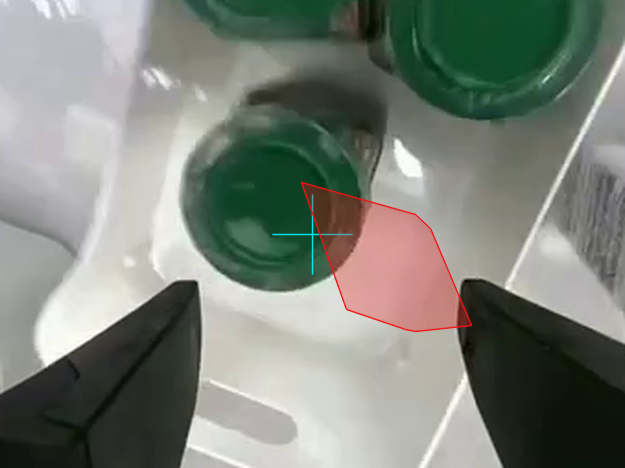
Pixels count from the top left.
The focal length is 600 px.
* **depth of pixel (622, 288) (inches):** 7
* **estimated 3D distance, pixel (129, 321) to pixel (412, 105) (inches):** 7
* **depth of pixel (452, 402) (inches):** 7
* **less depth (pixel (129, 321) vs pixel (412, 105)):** pixel (129, 321)
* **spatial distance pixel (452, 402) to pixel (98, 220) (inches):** 5
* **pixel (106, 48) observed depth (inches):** 10
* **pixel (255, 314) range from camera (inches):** 11
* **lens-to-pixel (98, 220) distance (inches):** 8
